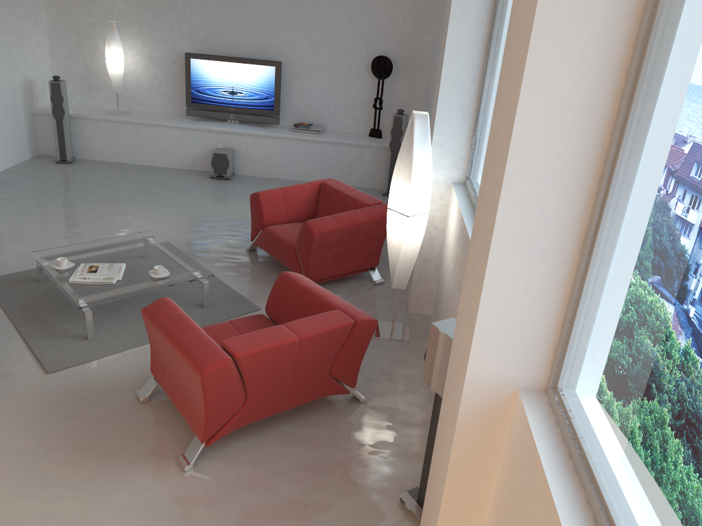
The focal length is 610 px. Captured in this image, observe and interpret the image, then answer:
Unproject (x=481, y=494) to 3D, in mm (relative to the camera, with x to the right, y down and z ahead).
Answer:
(534, 949, 2487)

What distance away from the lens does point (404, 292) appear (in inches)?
224

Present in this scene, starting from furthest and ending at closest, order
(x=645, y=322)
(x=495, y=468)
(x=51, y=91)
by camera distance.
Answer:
(x=51, y=91)
(x=495, y=468)
(x=645, y=322)

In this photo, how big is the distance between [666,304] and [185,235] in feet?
18.4

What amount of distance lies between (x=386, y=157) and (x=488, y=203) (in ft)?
21.3

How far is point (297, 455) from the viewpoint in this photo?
140 inches

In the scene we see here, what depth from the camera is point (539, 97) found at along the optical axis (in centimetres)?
186

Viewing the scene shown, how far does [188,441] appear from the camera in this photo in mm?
3595

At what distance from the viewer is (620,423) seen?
5.50 ft

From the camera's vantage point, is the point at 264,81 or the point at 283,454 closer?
the point at 283,454

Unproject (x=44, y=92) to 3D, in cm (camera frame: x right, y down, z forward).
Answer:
(-444, -247, 882)

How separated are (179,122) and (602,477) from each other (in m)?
7.95

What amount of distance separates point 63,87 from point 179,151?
66.4 inches

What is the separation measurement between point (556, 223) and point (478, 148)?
2629 mm

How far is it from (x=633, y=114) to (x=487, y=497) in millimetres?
1592

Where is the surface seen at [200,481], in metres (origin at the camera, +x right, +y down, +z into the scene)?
(-0.82, 1.19, 3.31)

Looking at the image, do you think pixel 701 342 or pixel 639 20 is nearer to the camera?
pixel 701 342

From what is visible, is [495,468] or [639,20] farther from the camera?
[495,468]

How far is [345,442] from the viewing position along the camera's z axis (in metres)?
3.70

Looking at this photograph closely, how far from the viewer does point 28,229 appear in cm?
628

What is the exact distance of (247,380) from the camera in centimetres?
330

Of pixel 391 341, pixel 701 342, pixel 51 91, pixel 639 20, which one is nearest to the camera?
pixel 701 342

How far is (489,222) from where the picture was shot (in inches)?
83.7
